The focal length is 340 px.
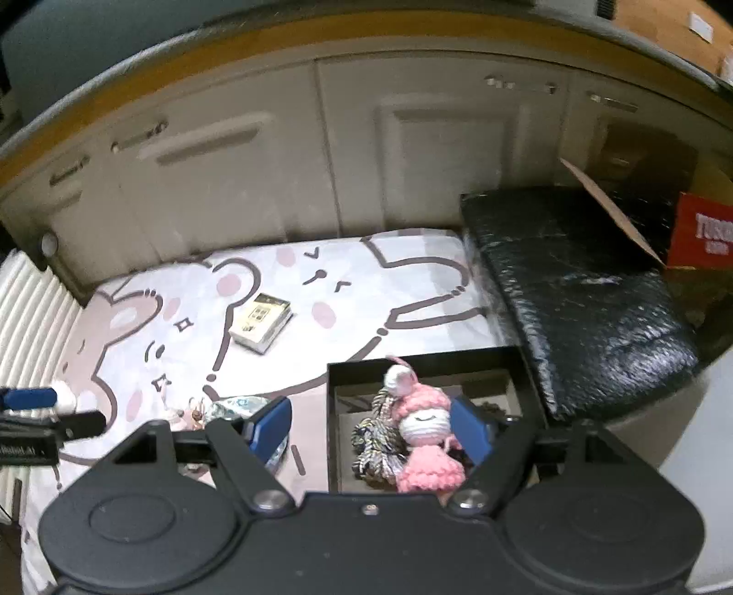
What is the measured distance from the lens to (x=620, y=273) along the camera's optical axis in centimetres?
33.5

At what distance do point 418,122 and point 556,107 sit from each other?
21.6cm

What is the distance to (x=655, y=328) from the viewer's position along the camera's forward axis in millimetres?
282

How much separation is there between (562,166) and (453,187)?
19.7 centimetres

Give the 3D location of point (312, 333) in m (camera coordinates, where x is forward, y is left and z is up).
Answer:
(0.422, 0.079, -0.038)

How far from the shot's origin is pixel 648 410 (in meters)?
0.26

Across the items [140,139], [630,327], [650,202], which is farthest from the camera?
[650,202]

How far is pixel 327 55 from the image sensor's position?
31.6cm

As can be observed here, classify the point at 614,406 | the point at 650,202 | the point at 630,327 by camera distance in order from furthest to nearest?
the point at 650,202 → the point at 630,327 → the point at 614,406

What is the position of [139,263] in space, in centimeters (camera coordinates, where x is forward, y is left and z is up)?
(52.7, 45.4, 7.8)

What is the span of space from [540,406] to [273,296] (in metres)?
0.37

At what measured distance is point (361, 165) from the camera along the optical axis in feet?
1.49

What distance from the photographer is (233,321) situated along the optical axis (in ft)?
1.44

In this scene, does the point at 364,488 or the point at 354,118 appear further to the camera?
the point at 354,118

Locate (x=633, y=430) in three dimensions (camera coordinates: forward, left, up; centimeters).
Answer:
(31.4, -33.9, -16.5)

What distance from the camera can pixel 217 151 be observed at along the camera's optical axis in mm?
403

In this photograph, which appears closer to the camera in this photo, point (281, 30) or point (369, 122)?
point (281, 30)

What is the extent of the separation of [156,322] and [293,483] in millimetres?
336

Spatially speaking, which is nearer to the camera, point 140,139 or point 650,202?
point 140,139

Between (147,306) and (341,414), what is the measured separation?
1.274ft

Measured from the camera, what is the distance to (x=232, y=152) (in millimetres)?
409

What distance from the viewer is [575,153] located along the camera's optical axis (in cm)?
43.3

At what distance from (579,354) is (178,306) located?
547 mm
